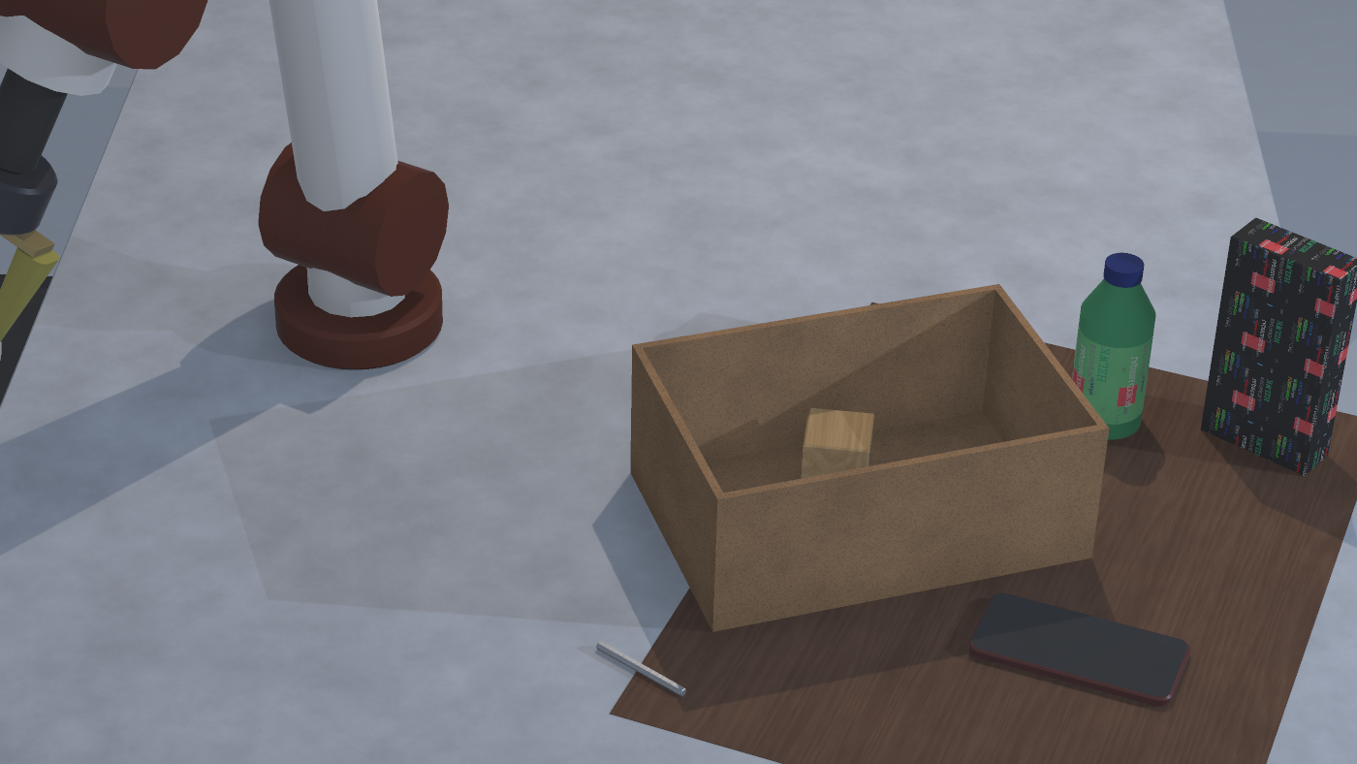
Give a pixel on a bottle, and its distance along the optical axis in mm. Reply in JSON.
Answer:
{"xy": [1116, 345], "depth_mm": 2209}

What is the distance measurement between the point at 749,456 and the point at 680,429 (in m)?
0.182

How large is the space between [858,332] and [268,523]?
473 mm

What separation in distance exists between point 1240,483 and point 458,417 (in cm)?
61.6

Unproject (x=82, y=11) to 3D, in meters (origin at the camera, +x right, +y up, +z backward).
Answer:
(-0.356, 0.222, -1.705)

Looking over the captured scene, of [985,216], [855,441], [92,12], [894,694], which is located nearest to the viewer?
[92,12]

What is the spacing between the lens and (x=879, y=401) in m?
2.243

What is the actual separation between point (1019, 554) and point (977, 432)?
17.3cm

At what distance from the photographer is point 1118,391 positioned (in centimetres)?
223.3

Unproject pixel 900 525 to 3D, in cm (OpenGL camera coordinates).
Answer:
(16.0, -10.4, -205.6)

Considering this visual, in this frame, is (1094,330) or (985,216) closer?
(1094,330)

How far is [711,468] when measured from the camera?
221.2 centimetres

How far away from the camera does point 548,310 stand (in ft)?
7.858

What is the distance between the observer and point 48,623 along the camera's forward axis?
2048mm

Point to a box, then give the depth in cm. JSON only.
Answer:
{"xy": [1280, 345], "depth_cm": 218.4}

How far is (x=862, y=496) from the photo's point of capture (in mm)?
2029

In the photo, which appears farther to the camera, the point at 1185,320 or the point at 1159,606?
the point at 1185,320

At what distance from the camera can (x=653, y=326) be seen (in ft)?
7.807

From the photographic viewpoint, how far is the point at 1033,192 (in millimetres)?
2570
